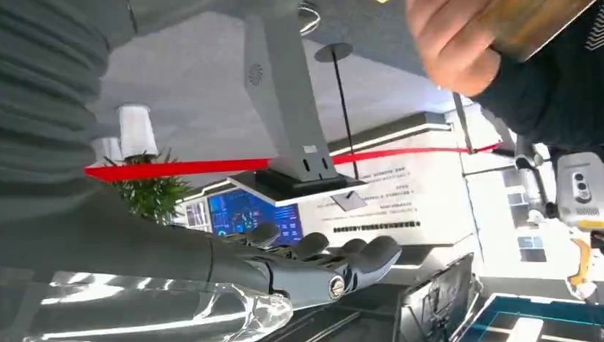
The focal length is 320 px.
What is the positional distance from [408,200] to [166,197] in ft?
12.983

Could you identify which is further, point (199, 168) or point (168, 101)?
point (168, 101)

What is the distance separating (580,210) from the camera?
4.427 feet

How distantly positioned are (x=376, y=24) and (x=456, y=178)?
11.856ft

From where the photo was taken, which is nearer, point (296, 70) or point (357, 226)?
point (296, 70)

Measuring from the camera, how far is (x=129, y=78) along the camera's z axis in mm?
2167

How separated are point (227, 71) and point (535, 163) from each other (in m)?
2.076

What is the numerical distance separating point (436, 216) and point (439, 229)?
0.218 m

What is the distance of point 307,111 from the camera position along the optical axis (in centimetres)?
128.7

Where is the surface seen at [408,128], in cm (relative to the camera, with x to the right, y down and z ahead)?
(180.0, -72.7, 532.1)

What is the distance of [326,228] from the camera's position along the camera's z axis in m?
6.192

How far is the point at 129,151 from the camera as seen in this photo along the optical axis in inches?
100.44

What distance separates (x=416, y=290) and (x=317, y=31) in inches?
80.92

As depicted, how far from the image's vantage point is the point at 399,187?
17.547 ft

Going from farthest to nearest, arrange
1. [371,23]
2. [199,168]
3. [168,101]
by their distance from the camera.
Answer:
[168,101] > [371,23] > [199,168]

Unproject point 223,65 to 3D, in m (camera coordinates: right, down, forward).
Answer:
(-0.571, -0.767, 2.291)

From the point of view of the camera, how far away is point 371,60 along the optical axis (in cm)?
276.0

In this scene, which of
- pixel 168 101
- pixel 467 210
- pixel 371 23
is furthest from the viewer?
pixel 467 210

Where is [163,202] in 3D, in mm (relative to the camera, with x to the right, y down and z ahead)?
(-1145, 264, 2593)

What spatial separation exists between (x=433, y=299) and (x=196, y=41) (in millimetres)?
2675

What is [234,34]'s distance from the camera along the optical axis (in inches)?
75.59

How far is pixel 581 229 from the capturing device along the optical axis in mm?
1347
